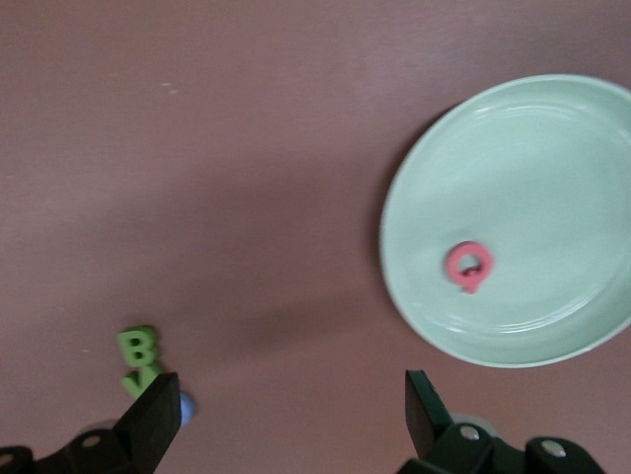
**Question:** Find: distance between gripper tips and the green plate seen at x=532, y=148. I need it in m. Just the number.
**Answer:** 0.219

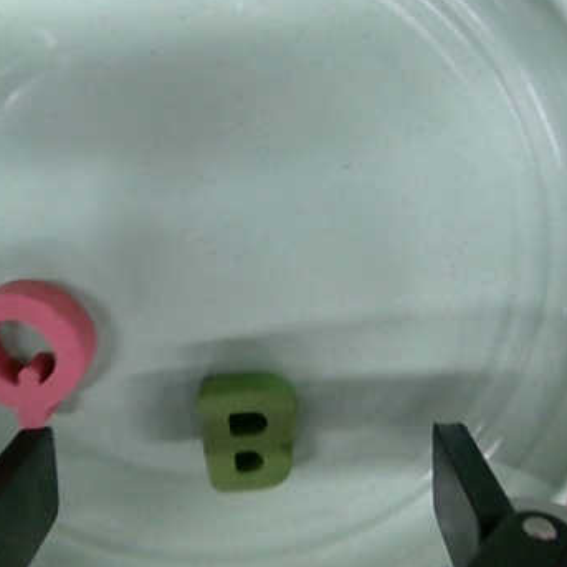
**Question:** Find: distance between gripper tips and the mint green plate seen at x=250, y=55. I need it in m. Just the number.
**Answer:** 0.095

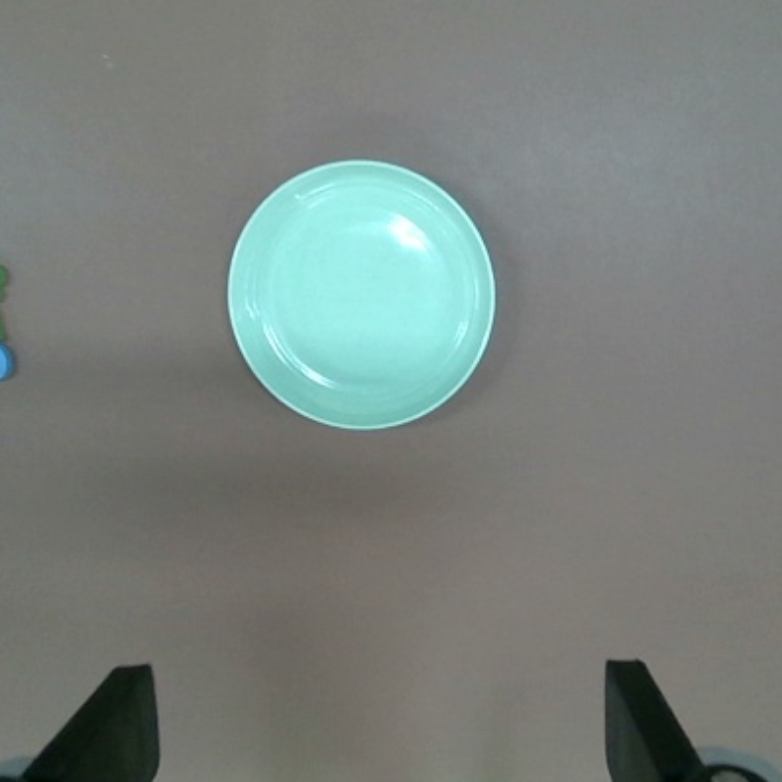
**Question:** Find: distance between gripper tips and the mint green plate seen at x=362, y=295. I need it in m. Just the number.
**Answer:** 0.445

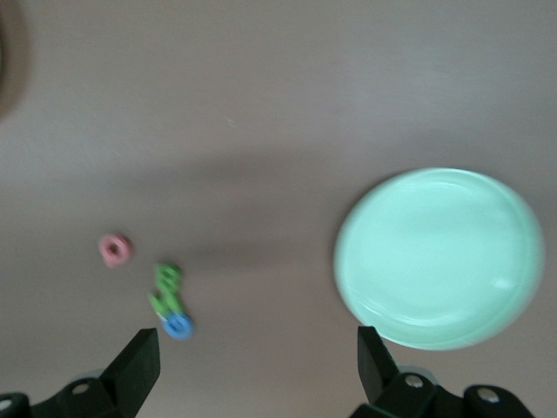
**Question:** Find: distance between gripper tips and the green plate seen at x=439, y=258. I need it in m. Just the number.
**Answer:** 0.276

